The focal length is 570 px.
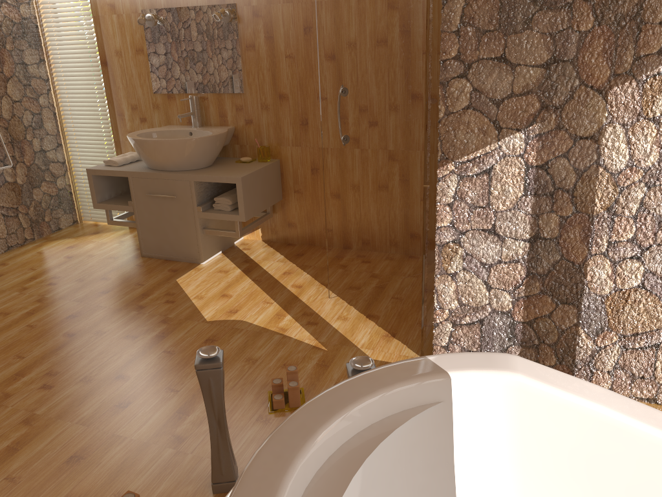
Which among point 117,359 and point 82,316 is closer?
point 117,359

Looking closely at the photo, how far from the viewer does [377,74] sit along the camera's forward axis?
2.74 m

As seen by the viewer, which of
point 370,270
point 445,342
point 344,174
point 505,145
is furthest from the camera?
point 370,270

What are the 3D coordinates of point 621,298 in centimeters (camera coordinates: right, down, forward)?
(100, 17, 198)

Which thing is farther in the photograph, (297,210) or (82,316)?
(297,210)

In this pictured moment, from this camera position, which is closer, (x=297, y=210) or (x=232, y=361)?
(x=232, y=361)

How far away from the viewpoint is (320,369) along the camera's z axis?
2.40 meters

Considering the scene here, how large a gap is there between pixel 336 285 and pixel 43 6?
2934 millimetres

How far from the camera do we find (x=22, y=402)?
7.44 feet

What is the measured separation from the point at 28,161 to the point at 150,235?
115cm

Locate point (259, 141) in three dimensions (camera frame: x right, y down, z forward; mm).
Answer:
(-461, -691, 3703)

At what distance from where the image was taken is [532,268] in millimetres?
2059

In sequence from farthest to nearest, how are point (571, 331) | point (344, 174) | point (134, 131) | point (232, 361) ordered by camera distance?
point (134, 131), point (344, 174), point (232, 361), point (571, 331)

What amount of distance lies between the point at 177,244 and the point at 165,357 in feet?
3.92

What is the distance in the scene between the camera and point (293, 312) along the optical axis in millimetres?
2910

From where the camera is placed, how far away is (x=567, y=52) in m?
1.79

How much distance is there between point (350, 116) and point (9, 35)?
101 inches

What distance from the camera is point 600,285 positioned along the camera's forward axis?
1.99 m

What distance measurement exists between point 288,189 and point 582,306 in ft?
7.06

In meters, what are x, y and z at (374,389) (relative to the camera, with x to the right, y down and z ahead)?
(0.08, 0.26, 1.06)

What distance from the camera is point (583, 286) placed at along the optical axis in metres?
2.01

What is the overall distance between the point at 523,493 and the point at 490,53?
134 centimetres

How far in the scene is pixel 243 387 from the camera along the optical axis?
7.55 ft
